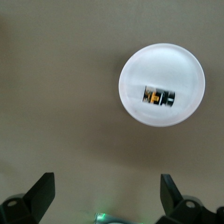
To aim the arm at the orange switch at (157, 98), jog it 8.9 centimeters right and 6.4 centimeters up.
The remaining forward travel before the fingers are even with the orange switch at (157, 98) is 23.0 centimeters.
